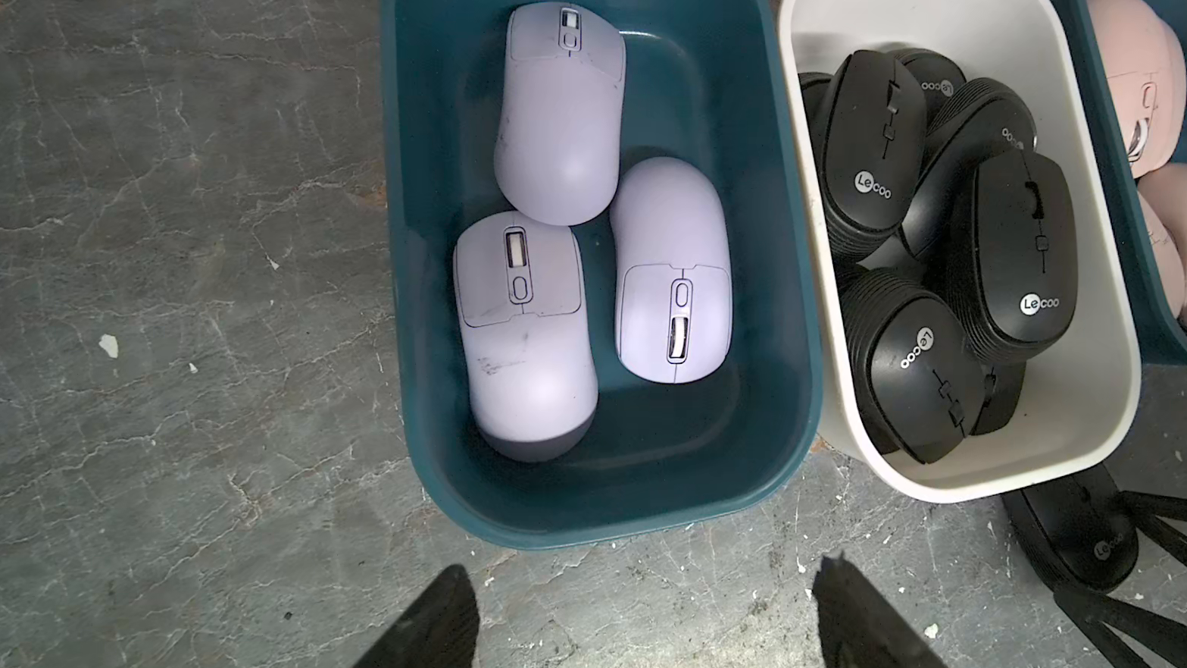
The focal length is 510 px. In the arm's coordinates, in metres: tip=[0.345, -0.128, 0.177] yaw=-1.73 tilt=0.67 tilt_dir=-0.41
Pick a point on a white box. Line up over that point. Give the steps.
White box: pixel (955, 1)
Where the gripper would land: (591, 494)
Error right in the image ≈ 0.195 m
Error up in the image ≈ 0.240 m
Image right, in the arm's axes = (cos(yaw), sin(yaw)) = (cos(-1.73), sin(-1.73)) = (-0.159, -0.987)
Image up, in the arm's axes = (-sin(yaw), cos(yaw)) = (0.987, -0.159)
Move = error right * image right + error up * image up = 0.195 * (-0.159, -0.987) + 0.240 * (0.987, -0.159) = (0.206, -0.231) m
New position = tip + move = (0.345, -0.128) + (0.206, -0.231) = (0.551, -0.359) m
Distance to move = sqrt(0.206^2 + (-0.231)^2) = 0.310 m
Lined up to begin with (within 0.02 m)? 0.310 >= 0.02, so no
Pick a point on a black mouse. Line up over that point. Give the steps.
Black mouse: pixel (869, 125)
Where the gripper would land: (591, 494)
Error right in the image ≈ 0.127 m
Error up in the image ≈ 0.157 m
Image right, in the arm's axes = (cos(yaw), sin(yaw)) = (cos(-1.73), sin(-1.73)) = (-0.159, -0.987)
Image up, in the arm's axes = (-sin(yaw), cos(yaw)) = (0.987, -0.159)
Move = error right * image right + error up * image up = 0.127 * (-0.159, -0.987) + 0.157 * (0.987, -0.159) = (0.135, -0.150) m
New position = tip + move = (0.345, -0.128) + (0.135, -0.150) = (0.480, -0.278) m
Distance to move = sqrt(0.135^2 + (-0.150)^2) = 0.202 m
Lined up to begin with (within 0.02 m)? 0.202 >= 0.02, so no
